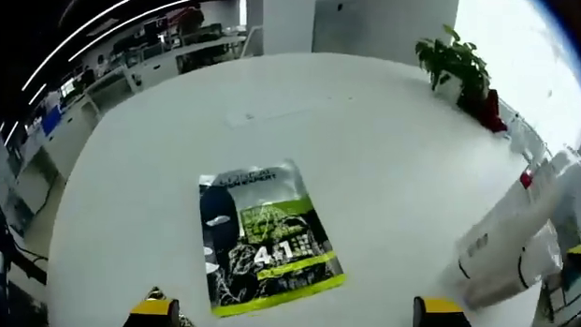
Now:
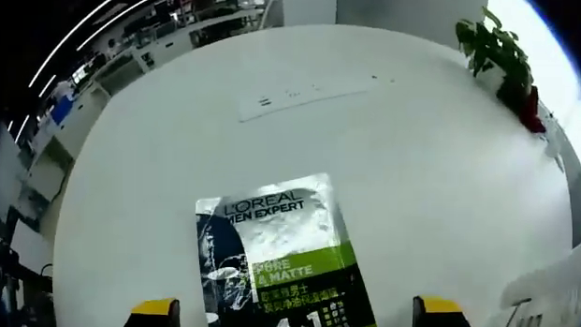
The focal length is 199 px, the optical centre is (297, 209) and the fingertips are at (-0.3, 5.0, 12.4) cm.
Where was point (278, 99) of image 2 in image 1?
[260, 114]
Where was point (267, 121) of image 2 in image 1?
[251, 129]
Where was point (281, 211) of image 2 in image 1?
[261, 180]
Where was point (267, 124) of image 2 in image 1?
[251, 132]
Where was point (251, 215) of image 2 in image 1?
[239, 184]
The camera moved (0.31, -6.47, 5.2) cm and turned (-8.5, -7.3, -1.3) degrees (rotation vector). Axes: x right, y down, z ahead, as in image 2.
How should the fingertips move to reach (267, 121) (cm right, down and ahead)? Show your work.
Same point in image 1: (251, 129)
Lens distortion: too large to triangulate
Depth ≈ 21.6 cm
Right of the camera ≈ -3.5 cm
Down from the camera ≈ -10.4 cm
From the fingertips = (right, down, depth) - fingertips = (-3.5, -10.4, 21.6) - (-0.3, 5.0, 12.4) = (-3.2, -15.4, 9.2) cm
Between the fingers? no
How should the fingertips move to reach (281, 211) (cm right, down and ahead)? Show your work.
Same point in image 1: (261, 180)
Lens distortion: small
With the camera's turn undone = (261, 180) rotated by (8.5, 7.3, 1.3) degrees = (287, 149)
Parallax in y = 149 - 211 = -62 px
Pixels from centre = 149 - 209 = -60 px
Depth = (focal length · move down - pixels from centre · move ahead) / parallax = (199 · (-6.47) - (-60) · 5.2) / (-62) = (-1287.53 - (-312)) / (-62) = -975.53 / (-62) = 15.7 cm
Right of the camera = (x - centre x) · depth / focal length = (281 - 297) · 15.7 / 199 = -1.3 cm
Down from the camera = (y - centre y) · depth / focal length = (211 - 209) · 15.7 / 199 = 0.2 cm
From the fingertips = (right, down, depth) - fingertips = (-1.3, 0.2, 15.7) - (-0.3, 5.0, 12.4) = (-1.0, -4.8, 3.3) cm
Between the fingers? no
